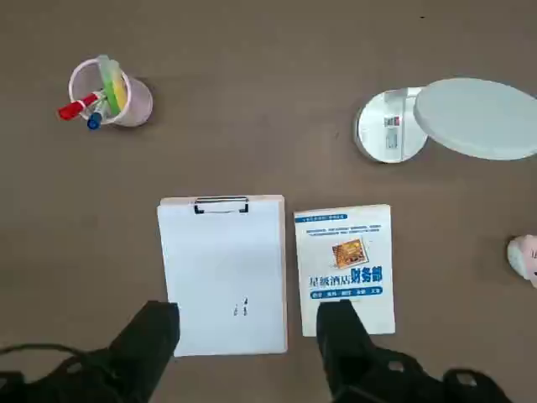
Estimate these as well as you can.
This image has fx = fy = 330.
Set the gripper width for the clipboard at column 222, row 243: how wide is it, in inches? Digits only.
8.7
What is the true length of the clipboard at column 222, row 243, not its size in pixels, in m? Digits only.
0.312
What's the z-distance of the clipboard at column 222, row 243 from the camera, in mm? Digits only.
588
